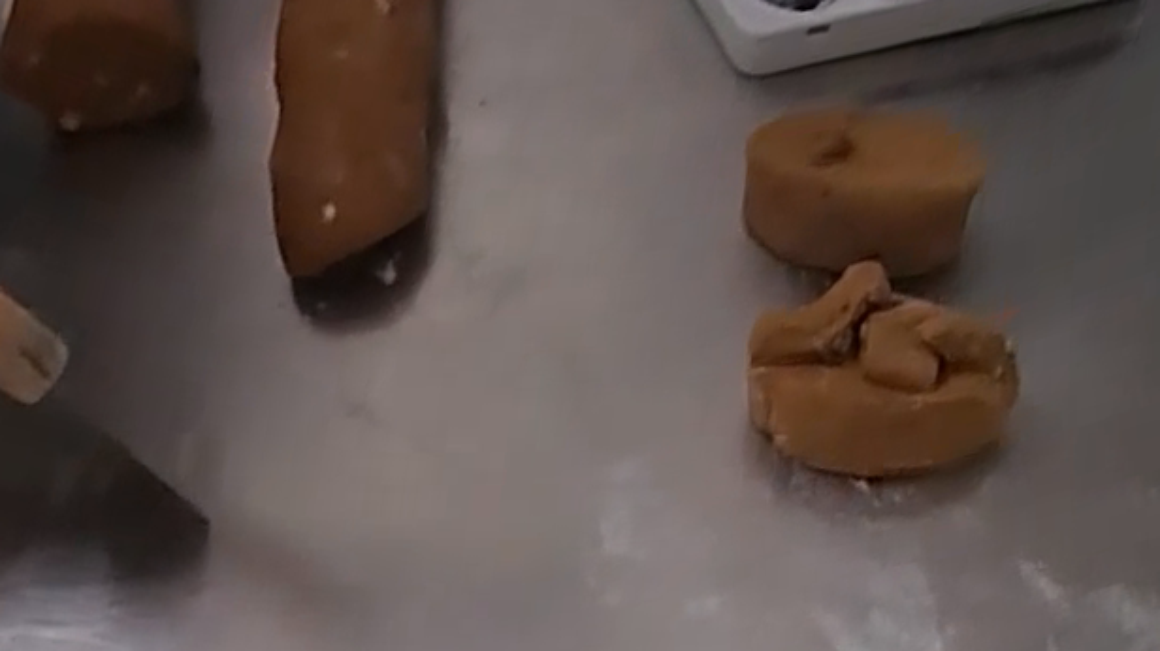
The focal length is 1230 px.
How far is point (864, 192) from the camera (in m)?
0.358
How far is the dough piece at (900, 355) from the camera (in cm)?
33.0
